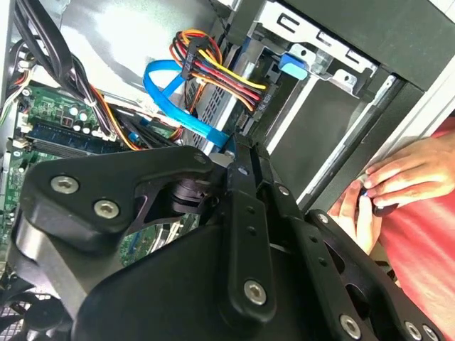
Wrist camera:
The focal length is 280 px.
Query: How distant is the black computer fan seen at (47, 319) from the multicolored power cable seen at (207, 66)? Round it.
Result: Roughly 33cm.
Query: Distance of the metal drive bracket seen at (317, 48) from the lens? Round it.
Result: 16cm or so.
